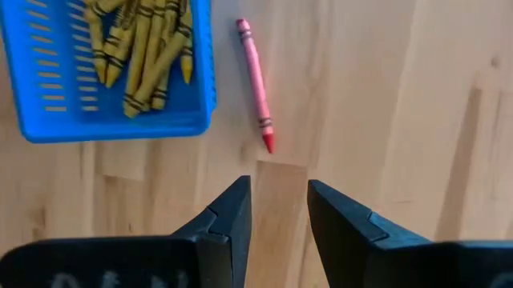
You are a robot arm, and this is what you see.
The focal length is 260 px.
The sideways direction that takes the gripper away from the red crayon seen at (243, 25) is right.
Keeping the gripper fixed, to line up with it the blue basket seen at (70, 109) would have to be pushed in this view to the right.
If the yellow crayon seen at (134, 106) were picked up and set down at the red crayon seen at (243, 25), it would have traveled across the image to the right.
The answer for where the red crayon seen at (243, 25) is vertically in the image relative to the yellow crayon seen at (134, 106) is up.
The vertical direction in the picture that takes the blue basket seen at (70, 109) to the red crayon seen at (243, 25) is up.
